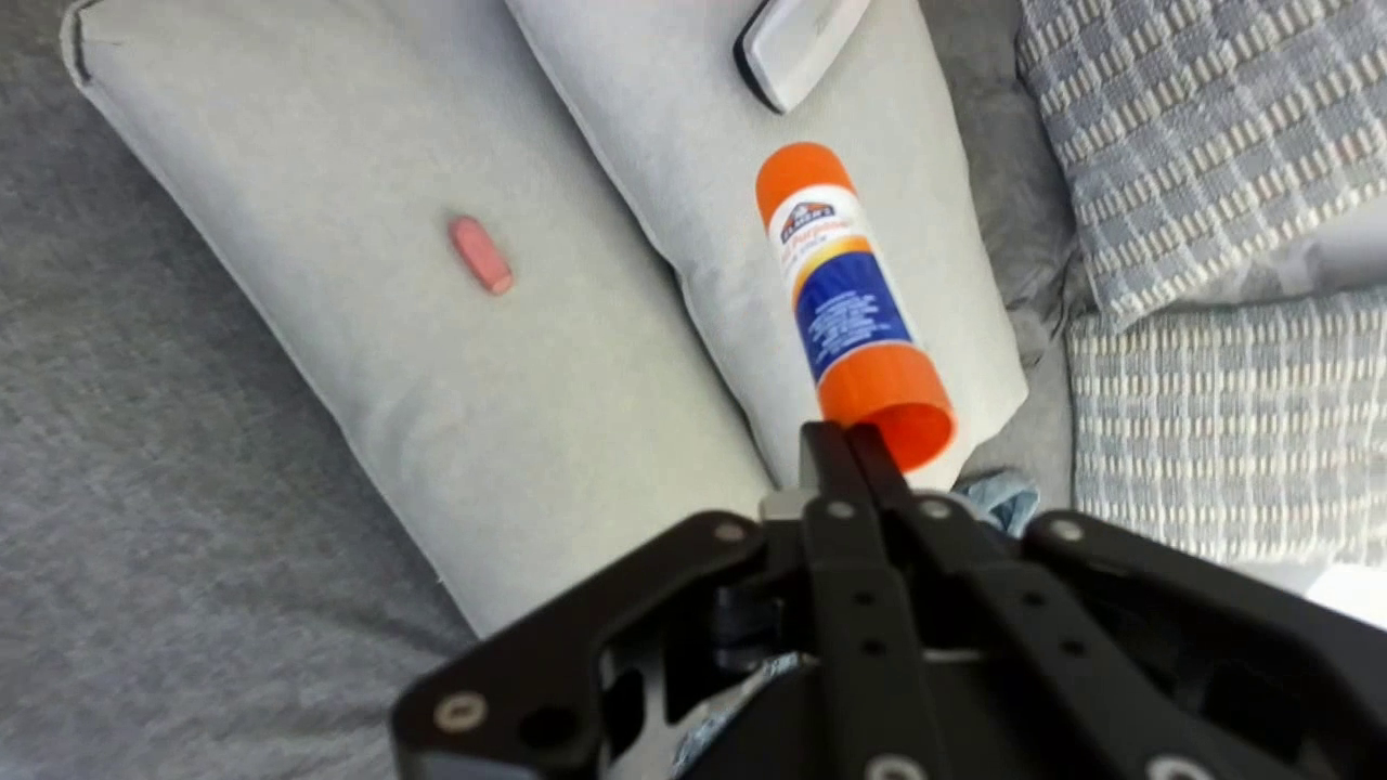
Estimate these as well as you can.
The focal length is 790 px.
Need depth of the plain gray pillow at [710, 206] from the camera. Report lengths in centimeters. 59.0 cm or so.
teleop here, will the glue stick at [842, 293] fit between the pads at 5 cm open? yes
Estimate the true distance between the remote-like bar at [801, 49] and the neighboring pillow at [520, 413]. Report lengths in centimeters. Approximately 33.5 cm.
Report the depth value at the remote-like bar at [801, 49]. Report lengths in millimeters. Close to 536 mm.
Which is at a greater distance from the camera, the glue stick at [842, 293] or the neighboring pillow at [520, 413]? the neighboring pillow
